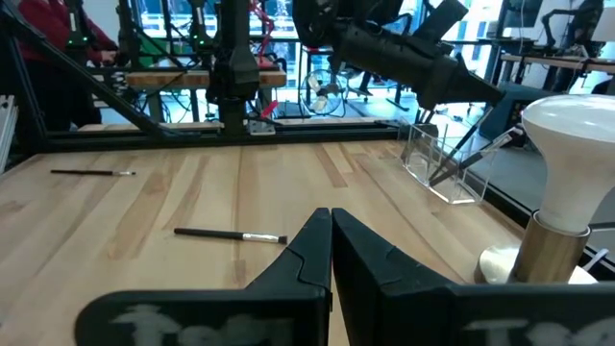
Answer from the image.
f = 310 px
If I'm looking through this camera, how far away is point (338, 160) in centimetres?
=> The camera sees point (338, 160) at a depth of 57.3 centimetres.
Estimate how far from the lens the white globe located at (567, 135) is. Measure in centimetres.
=> The picture puts the white globe located at (567, 135) at a depth of 20.2 centimetres.
When you look at this photo, can you tell me which of the two, point (268, 68) or point (564, 83), is positioned farther away from the camera that took it?
=> From the camera's viewpoint, the farther of point (268, 68) and point (564, 83) is point (564, 83).
Estimate depth: point (572, 29). Measure in centimetres.
=> Point (572, 29) is at a depth of 297.3 centimetres.
Estimate how far point (338, 160) lies from the white globe located at (567, 135) in the physical scene. Measure in centimetres.
=> The 3D distance between the white globe located at (567, 135) and point (338, 160) comes to 38.8 centimetres.
